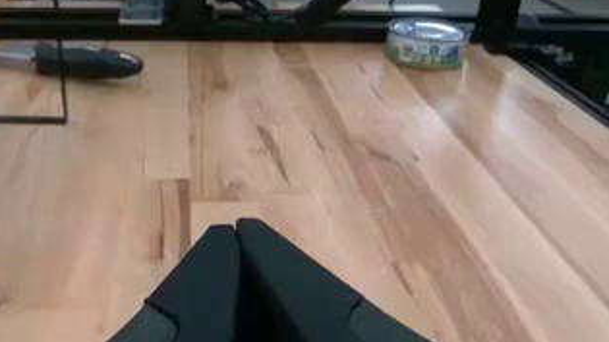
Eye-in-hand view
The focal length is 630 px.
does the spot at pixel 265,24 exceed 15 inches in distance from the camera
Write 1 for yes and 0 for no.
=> 1
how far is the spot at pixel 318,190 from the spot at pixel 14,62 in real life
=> 13.8 inches
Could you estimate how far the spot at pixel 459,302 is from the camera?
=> 14.2 inches
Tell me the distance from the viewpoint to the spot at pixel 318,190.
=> 17.6 inches
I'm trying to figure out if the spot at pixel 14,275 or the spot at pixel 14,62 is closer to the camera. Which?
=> The spot at pixel 14,275
